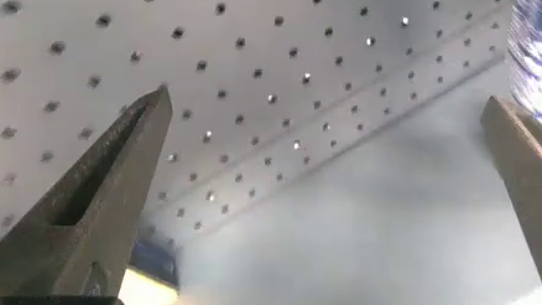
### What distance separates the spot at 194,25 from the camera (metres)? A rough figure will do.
about 0.21 metres

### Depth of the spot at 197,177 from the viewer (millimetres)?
about 288 millimetres

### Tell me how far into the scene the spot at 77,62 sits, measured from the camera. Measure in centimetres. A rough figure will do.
about 20 centimetres

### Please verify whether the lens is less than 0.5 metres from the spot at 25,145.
yes

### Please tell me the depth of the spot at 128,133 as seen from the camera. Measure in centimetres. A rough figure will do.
about 11 centimetres

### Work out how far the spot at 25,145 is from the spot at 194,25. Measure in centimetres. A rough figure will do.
about 11 centimetres

